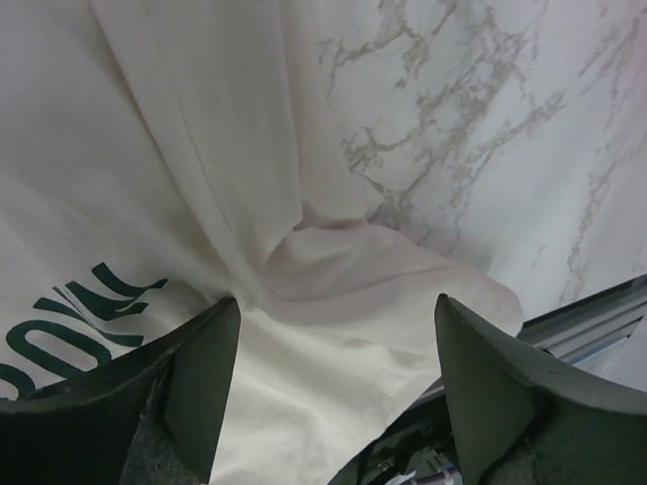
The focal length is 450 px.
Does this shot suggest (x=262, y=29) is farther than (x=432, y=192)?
No

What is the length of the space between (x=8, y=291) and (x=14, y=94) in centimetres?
5.3

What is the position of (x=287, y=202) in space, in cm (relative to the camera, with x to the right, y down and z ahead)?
(-1.1, -1.2, 13.3)

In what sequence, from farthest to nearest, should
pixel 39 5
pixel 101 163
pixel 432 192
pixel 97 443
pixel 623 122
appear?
pixel 623 122 → pixel 432 192 → pixel 101 163 → pixel 39 5 → pixel 97 443

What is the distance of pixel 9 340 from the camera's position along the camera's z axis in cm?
12.8

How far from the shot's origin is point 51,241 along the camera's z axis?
4.72 inches

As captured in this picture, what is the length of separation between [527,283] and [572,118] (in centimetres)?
11.7

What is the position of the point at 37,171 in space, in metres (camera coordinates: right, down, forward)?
(-0.069, -0.017, 0.110)

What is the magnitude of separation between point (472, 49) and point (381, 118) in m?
0.042

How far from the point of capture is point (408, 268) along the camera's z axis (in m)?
0.169

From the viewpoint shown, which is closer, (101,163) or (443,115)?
(101,163)

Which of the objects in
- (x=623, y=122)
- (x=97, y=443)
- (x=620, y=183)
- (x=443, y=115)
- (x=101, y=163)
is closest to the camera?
(x=97, y=443)

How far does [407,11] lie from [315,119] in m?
0.045

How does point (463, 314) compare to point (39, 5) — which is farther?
point (463, 314)

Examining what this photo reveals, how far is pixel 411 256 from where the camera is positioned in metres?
0.172

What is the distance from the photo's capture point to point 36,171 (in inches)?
4.31

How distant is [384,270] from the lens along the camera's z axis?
0.164 m

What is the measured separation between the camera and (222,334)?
12.9 cm

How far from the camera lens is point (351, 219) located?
6.14 inches

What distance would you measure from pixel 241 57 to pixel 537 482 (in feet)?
0.363

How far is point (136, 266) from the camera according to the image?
13.5cm

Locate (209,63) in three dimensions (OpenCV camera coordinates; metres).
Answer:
(-0.028, -0.044, 0.111)

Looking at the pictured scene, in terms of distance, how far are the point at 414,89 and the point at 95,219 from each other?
110 millimetres
